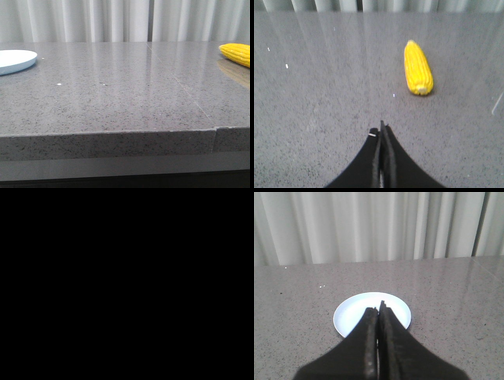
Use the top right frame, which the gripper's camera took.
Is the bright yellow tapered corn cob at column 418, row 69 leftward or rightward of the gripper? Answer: right
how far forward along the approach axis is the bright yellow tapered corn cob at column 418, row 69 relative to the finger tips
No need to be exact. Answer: around 11 inches
